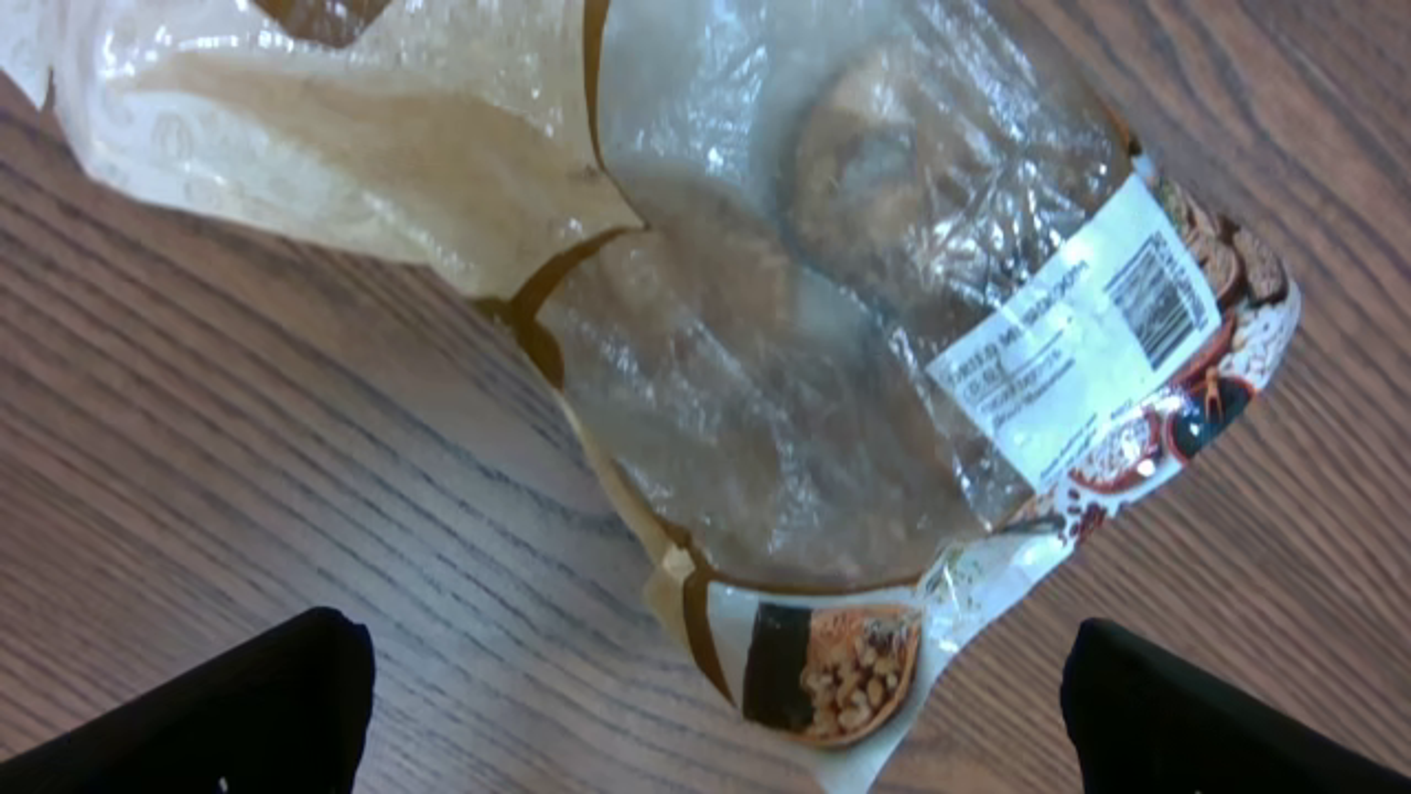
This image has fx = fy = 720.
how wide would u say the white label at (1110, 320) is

~48 mm.

